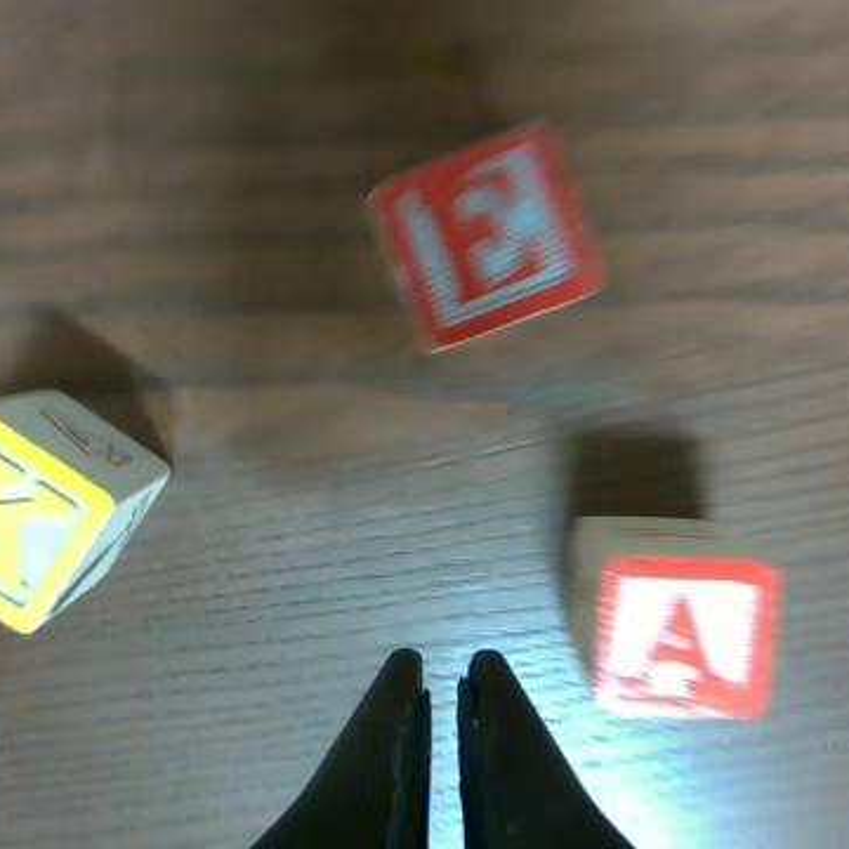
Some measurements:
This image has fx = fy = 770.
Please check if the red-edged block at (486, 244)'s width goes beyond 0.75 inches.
Yes

